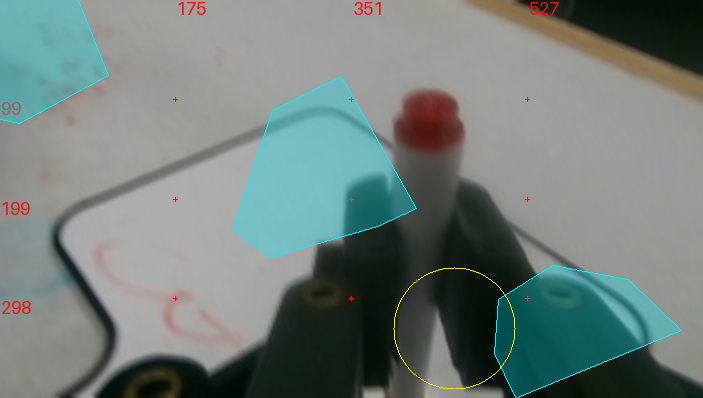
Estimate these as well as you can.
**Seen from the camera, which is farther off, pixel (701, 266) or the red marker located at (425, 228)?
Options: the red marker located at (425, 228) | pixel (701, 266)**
pixel (701, 266)

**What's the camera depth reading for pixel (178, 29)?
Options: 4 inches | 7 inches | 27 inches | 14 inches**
14 inches

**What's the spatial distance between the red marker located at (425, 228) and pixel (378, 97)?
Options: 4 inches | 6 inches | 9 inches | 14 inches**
9 inches

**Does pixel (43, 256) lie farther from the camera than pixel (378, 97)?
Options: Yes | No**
No

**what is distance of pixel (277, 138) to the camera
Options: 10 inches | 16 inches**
10 inches

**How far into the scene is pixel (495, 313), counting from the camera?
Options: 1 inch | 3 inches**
3 inches

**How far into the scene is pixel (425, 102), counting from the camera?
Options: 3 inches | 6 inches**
3 inches

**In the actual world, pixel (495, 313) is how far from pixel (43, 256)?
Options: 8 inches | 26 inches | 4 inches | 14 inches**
8 inches

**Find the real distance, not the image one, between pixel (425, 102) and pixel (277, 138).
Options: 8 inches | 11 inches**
8 inches

